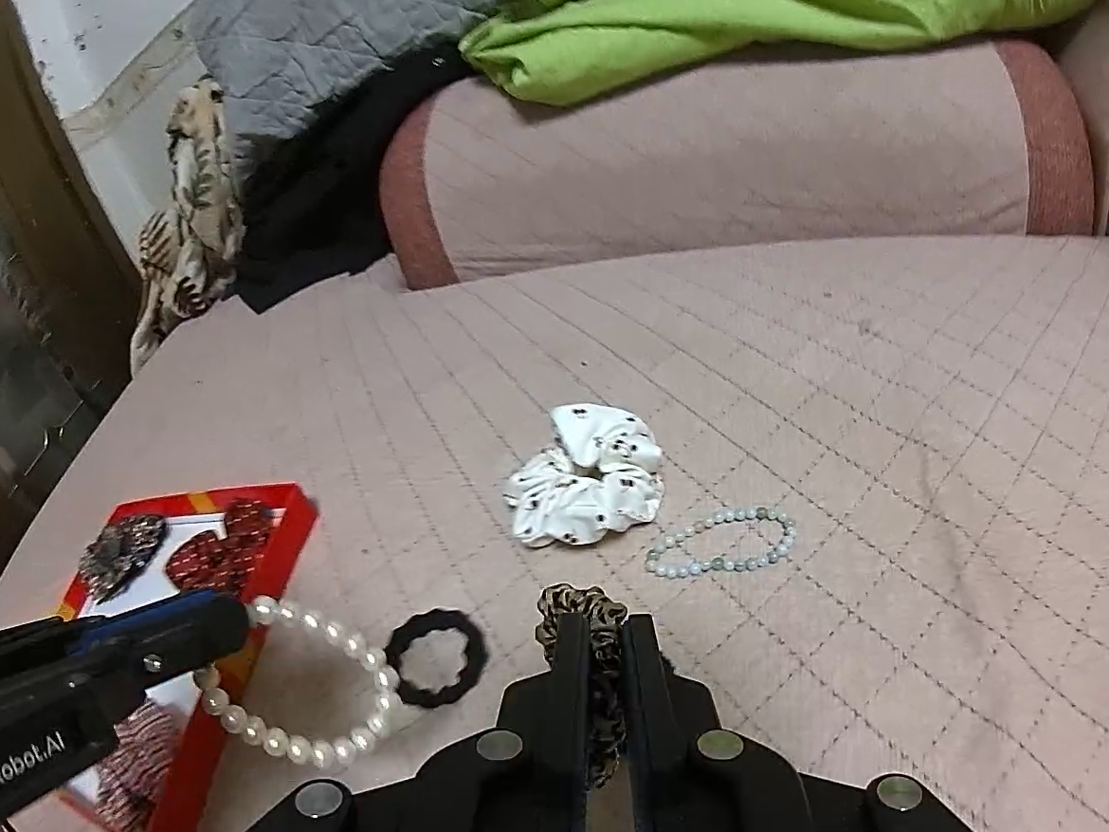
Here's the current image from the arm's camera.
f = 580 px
Prompt: Depth estimate for the pink quilted cushion @ <755, 146>, please. Measure in meters. Number only.
Response: 0.460

Prompt: Please work out how wide the white scrunchie is. Measure in meters. Number only.
Response: 0.079

Prompt: For this image, determine the depth of the white scrunchie. Measure in meters. Number only.
Response: 0.298

Prompt: Find the distance between the white scrunchie @ <555, 493> and the pink quilted cushion @ <755, 146>. Measure in meters. Number only.
Response: 0.390

